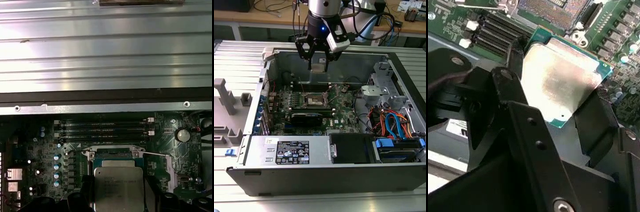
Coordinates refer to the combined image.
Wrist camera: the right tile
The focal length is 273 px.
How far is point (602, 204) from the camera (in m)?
0.082
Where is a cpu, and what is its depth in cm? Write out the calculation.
Pixel: (559, 76)
Edges: (523, 60), (585, 97)
Span in pixels = √((585 - 523)² + (97 - 60)²) = 72 px
True span ≈ 4.1 cm
Distance = focal length × true span / span in pixels = 273 × 4.1 / 72 = 15.5 cm
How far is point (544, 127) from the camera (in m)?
0.089
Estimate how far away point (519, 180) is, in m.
0.073
